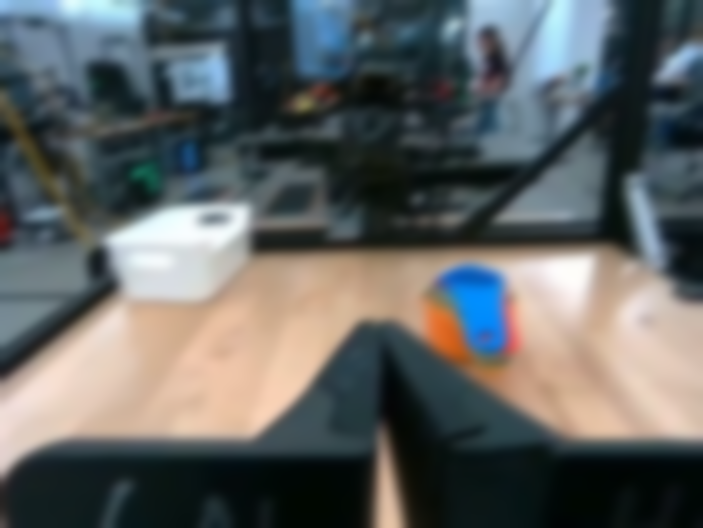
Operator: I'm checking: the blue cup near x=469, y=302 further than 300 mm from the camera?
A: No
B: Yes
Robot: B
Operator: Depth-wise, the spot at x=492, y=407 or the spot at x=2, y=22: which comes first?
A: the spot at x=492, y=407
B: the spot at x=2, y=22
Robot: A
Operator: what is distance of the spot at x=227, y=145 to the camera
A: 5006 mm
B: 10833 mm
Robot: A
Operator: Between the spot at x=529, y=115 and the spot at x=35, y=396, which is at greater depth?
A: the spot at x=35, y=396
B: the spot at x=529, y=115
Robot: B
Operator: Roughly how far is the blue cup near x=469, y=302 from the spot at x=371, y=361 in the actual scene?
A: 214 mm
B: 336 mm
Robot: B
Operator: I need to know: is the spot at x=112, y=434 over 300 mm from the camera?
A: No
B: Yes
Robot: B
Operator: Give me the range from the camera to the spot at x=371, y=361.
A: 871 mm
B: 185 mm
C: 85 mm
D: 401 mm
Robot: C
